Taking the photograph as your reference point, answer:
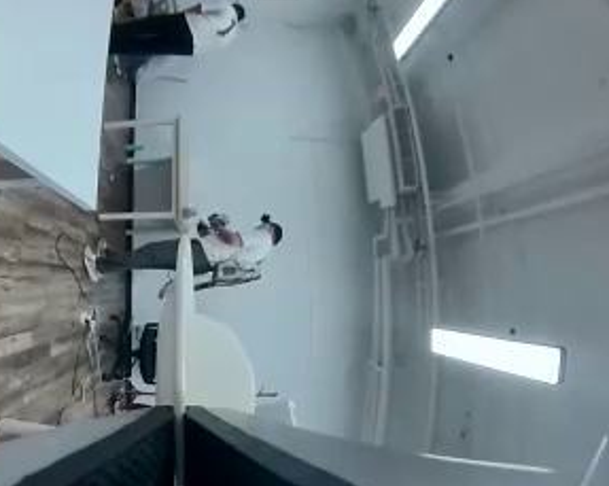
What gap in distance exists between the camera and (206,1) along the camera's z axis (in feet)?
11.132

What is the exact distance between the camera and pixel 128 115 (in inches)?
126.60

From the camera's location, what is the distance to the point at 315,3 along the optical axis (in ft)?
12.614

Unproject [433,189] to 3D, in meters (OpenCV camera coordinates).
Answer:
(1.412, -0.561, 3.637)

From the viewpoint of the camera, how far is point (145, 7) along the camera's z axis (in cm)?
286.8

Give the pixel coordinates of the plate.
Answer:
(217, 368)

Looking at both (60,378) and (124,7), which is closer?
(60,378)

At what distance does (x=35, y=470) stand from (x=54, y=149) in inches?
18.69

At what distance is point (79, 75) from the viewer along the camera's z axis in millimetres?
446

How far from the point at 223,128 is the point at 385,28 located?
2.250m

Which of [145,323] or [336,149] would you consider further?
[336,149]

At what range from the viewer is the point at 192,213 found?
287.5cm

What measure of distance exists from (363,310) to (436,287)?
3.079 ft

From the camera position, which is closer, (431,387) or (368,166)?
(431,387)

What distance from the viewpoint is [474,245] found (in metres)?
3.184

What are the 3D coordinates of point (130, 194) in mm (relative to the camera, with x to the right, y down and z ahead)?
(-1871, -570, 3152)

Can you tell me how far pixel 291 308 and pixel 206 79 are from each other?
2.899 meters

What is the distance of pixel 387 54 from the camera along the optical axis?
366.7 centimetres
